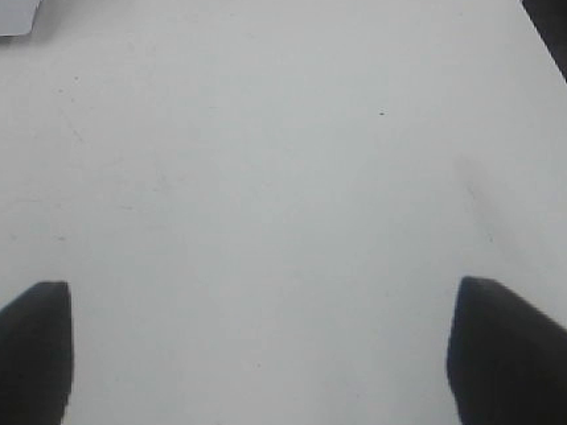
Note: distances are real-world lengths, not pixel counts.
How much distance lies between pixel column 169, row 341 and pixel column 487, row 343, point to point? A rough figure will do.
284 mm
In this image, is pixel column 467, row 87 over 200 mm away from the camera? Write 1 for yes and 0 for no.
1
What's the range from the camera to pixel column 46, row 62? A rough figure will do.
498 mm
